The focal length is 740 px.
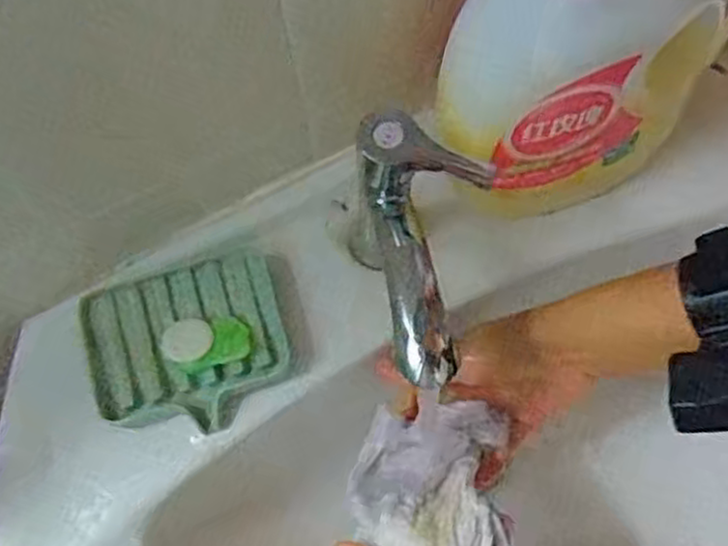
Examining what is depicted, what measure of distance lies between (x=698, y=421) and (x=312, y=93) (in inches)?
9.85

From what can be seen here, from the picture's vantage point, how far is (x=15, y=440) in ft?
1.383

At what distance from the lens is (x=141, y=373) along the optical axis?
0.412 m

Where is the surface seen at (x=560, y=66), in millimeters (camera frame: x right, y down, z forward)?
(85, -90, 321)

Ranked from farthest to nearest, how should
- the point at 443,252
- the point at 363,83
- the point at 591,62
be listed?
the point at 443,252, the point at 363,83, the point at 591,62

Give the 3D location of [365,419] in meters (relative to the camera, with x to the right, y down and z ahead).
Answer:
(0.001, 0.107, 0.536)

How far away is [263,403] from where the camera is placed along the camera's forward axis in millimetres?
422

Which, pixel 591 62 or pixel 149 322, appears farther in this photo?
pixel 149 322

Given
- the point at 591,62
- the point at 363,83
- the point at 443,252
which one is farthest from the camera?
the point at 443,252

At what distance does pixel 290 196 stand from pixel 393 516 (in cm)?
19.7

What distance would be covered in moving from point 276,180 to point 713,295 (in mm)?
249

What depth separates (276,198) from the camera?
454 millimetres

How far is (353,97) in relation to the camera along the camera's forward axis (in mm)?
410

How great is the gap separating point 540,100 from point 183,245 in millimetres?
225

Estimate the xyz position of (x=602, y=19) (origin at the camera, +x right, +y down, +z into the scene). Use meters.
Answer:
(0.097, -0.103, 0.301)

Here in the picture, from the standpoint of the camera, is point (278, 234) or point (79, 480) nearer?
point (79, 480)

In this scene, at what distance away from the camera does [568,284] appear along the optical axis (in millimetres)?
446

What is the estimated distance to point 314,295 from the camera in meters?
0.448

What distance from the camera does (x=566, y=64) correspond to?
32.0cm

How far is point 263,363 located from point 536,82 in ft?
0.677

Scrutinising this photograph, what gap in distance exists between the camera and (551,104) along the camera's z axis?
339 millimetres

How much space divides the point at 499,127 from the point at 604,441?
0.275 metres

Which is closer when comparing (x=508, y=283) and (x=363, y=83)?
(x=363, y=83)
